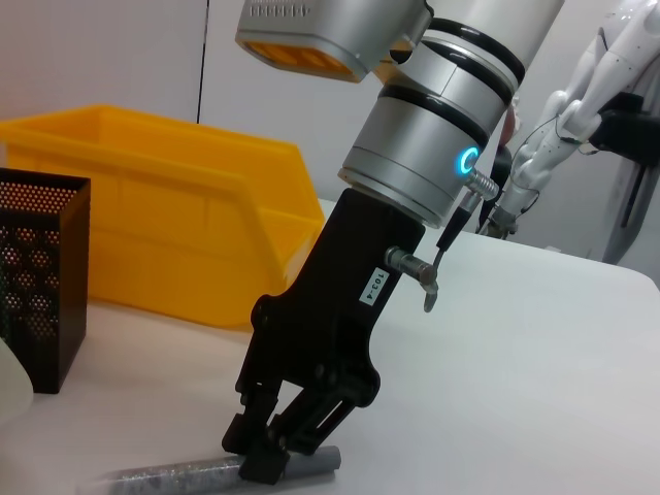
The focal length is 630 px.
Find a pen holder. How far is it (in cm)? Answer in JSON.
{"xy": [37, 278], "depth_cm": 33.7}
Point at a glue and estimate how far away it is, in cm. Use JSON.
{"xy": [175, 477], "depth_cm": 30.0}
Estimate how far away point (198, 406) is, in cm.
37.3
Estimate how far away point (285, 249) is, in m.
0.547
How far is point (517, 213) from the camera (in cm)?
200.5
